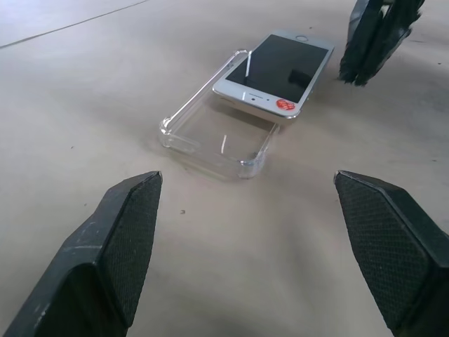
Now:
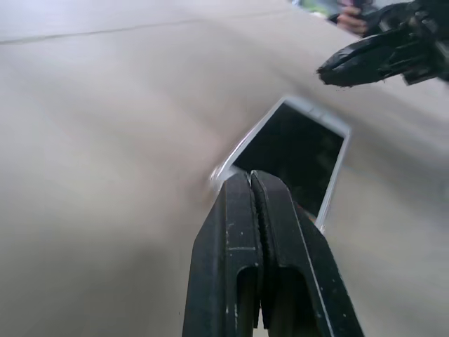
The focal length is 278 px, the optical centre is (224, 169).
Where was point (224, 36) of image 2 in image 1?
out of view
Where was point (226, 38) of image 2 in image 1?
[189, 0]
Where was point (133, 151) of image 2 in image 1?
[93, 111]
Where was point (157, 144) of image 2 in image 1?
[115, 102]
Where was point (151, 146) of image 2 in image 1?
[109, 105]
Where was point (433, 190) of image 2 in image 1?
[406, 102]
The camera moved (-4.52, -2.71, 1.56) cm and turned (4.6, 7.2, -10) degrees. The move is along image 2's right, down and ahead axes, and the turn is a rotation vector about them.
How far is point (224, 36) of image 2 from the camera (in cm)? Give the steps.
Match in image 1: out of view, so can't triangulate
Depth by eye ≈ 27.7 cm
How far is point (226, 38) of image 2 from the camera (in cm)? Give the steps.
Match in image 1: (189, 0)
Lens distortion: small
Corrected for the turn = (189, 0) rotated by (-4.6, -7.2, 10) degrees = (183, 20)
Parallax in x = 183 - 226 = -43 px
Pixels from centre = 183 - 224 = -41 px
Depth = (focal length · move right - pixels from centre · move ahead) / parallax = (278 · (-4.52) - (-41) · 1.56) / (-43) = (-1256.56 - (-63.96)) / (-43) = -1192.6 / (-43) = 27.7 cm
